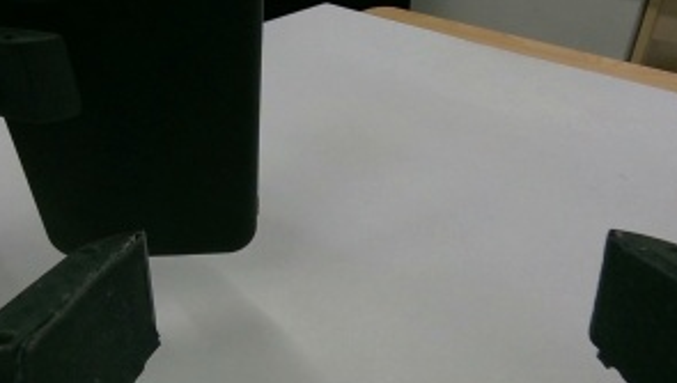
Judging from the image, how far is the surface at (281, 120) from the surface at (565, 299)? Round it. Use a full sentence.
distance from the surface at (281, 120) to the surface at (565, 299) is roughly 23 centimetres
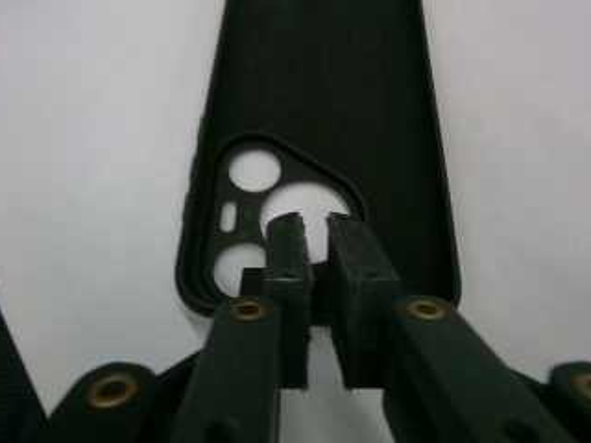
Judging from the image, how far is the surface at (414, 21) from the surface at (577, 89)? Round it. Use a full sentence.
distance from the surface at (414, 21) to the surface at (577, 89) is roughly 7 centimetres
